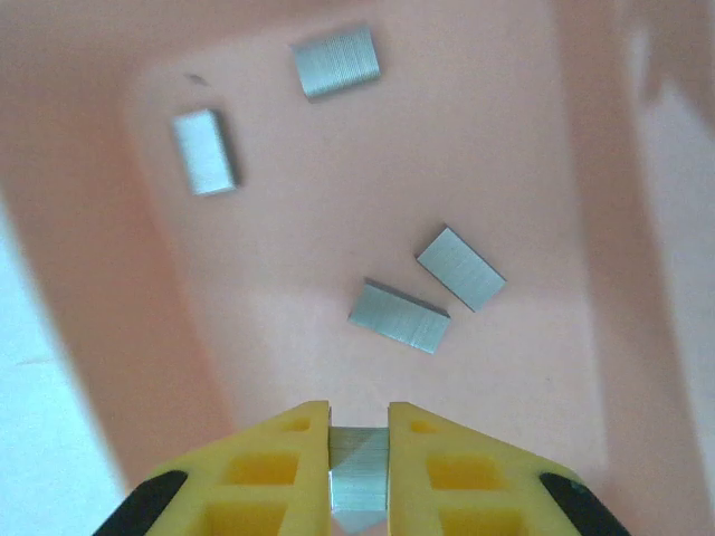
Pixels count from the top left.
<question>How far off is the pink tray near x=101, y=290 from whoever took this picture?</question>
<answer>9.9 centimetres</answer>
<question>Along the viewing direction, how far away is the point at x=228, y=217?</question>
<answer>12.4 centimetres</answer>
<question>is the point at x=581, y=192 nearer to camera compared to the point at x=47, y=158</question>
<answer>No</answer>
<question>Measure the straight-line distance from the pink tray near x=101, y=290 to the point at x=581, y=192.</question>
<answer>12.4 centimetres</answer>
<question>Depth reading at the point at x=202, y=386?</question>
<answer>12.9 centimetres</answer>
<question>I'm wondering how far the point at x=202, y=386 is from the point at x=62, y=338.</question>
<answer>4.9 centimetres</answer>
<question>Give me the depth of the point at x=62, y=338.</question>
<answer>8.7 centimetres</answer>
<question>How far does the camera sit from the point at x=492, y=39?</question>
<answer>11.0 centimetres</answer>
